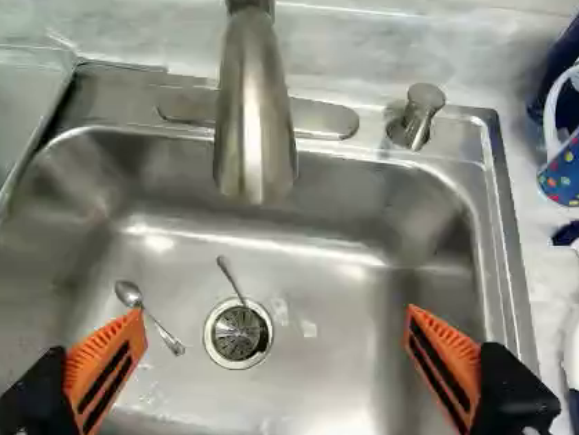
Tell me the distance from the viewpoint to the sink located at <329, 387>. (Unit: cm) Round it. 48 centimetres
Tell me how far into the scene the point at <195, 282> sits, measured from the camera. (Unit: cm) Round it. 55 centimetres
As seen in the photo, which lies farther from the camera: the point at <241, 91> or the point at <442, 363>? The point at <241, 91>
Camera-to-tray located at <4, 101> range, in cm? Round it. 43 centimetres
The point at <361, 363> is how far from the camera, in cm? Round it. 49 centimetres
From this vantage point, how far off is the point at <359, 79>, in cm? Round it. 47 centimetres
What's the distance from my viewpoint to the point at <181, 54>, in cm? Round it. 46 centimetres
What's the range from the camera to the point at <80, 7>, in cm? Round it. 42 centimetres
